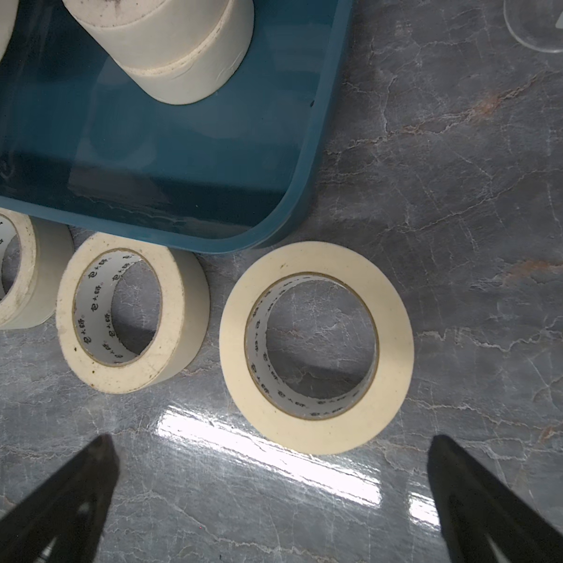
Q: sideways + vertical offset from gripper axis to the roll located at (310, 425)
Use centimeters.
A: 2.3 centimeters right; 6.6 centimeters down
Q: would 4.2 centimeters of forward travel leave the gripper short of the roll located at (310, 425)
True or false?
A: true
